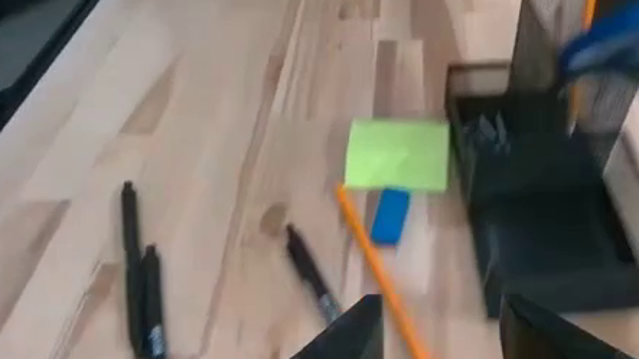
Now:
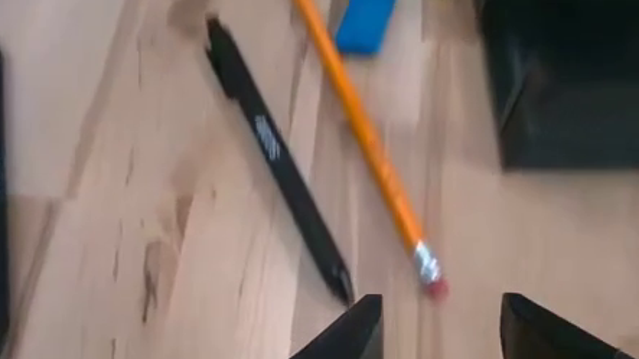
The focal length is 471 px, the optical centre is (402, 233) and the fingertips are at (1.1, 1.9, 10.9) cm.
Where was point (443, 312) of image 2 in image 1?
out of view
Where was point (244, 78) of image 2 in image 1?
[312, 268]
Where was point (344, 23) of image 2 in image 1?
[375, 222]
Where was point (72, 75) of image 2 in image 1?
[201, 270]
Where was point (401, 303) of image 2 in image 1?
out of view
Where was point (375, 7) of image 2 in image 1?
[396, 209]
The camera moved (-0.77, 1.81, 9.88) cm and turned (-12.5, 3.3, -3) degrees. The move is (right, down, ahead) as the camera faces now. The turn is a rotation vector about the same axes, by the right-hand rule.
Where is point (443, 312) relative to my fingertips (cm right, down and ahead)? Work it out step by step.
Match in image 1: out of view, so can't triangulate
Estimated depth ~ 16.9 cm
Right of the camera = (x - centre x) * depth / focal length = (443 - 402) * 16.9 / 471 = 1.5 cm
Down from the camera = (y - centre y) * depth / focal length = (312 - 233) * 16.9 / 471 = 2.8 cm
From the fingertips = (right, down, depth) - fingertips = (1.5, 2.8, 16.9) - (1.1, 1.9, 10.9) = (0.4, 0.9, 6.0) cm
Would the fingertips close on that exact spot? no
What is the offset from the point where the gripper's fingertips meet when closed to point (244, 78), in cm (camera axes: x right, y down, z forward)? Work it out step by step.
Match in image 1: (312, 268)
Lens distortion: small
With the camera's turn undone = (312, 268) rotated by (12.5, -3.3, 3) degrees = (283, 159)
Shift in y = 159 - 78 = 81 px
Pixels from centre = 159 - 233 = -74 px
Depth = (focal length * move down - pixels from centre * move ahead) / shift = (471 * 1.81 - (-74) * 9.88) / 81 = (852.51 - (-731.12)) / 81 = 1583.63 / 81 = 19.6 cm
Right of the camera = (x - centre x) * depth / focal length = (244 - 402) * 19.6 / 471 = -6.6 cm
Down from the camera = (y - centre y) * depth / focal length = (78 - 233) * 19.6 / 471 = -6.5 cm
From the fingertips = (right, down, depth) - fingertips = (-6.6, -6.5, 19.6) - (1.1, 1.9, 10.9) = (-7.7, -8.4, 8.7) cm
Would the fingertips close on that exact spot? no
